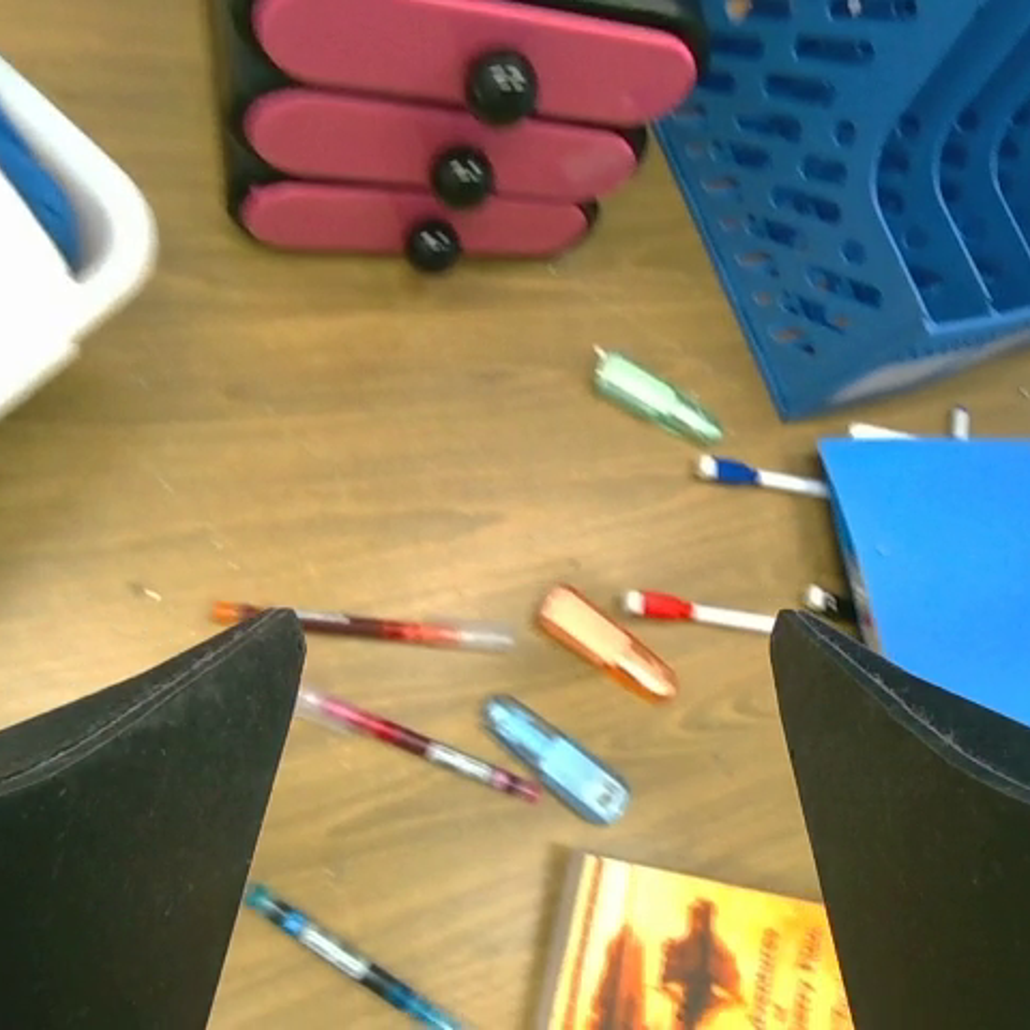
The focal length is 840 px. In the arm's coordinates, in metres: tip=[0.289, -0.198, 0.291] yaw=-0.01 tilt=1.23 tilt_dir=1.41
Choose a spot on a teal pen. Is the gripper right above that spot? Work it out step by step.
Teal pen: at (275, 910)
Spot straight below the gripper: (327, 742)
Gap right in the picture ≈ -0.016 m
Gap up in the picture ≈ -0.071 m
Picture right, in the arm's axes = (cos(yaw), sin(yaw)) = (cos(-0.01), sin(-0.01)) = (1.000, -0.010)
Picture up, in the arm's axes = (-sin(yaw), cos(yaw)) = (0.010, 1.000)
Move = gap right × picture right + gap up × picture up = -0.016 × (1.000, -0.010) + (-0.071) × (0.010, 1.000) = (-0.017, -0.071) m
Target = tip + move = (0.289, -0.198) + (-0.017, -0.071) = (0.272, -0.269) m
Distance to move = √((-0.017)² + (-0.071)²) = 0.073 m
Lined up (within 0.02 m)? 0.073 ≥ 0.02, so no
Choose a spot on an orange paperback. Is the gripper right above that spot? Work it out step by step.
Orange paperback: at (661, 949)
Spot straight below the gripper: (327, 742)
Gap right in the picture ≈ 0.162 m
Gap up in the picture ≈ -0.093 m
Picture right, in the arm's axes = (cos(yaw), sin(yaw)) = (cos(-0.01), sin(-0.01)) = (1.000, -0.010)
Picture up, in the arm's axes = (-sin(yaw), cos(yaw)) = (0.010, 1.000)
Move = gap right × picture right + gap up × picture up = 0.162 × (1.000, -0.010) + (-0.093) × (0.010, 1.000) = (0.161, -0.095) m
Target = tip + move = (0.289, -0.198) + (0.161, -0.095) = (0.450, -0.293) m
Distance to move = √(0.161² + (-0.095)²) = 0.187 m
Lined up (within 0.02 m)? 0.187 ≥ 0.02, so no
